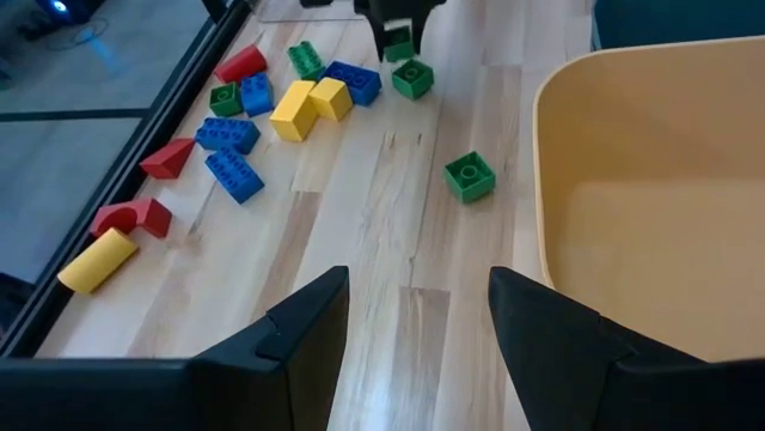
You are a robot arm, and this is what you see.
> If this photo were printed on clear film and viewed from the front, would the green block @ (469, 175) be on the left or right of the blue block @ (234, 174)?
right
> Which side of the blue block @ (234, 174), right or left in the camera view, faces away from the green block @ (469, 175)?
left
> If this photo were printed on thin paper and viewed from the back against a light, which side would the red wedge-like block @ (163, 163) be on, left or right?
right
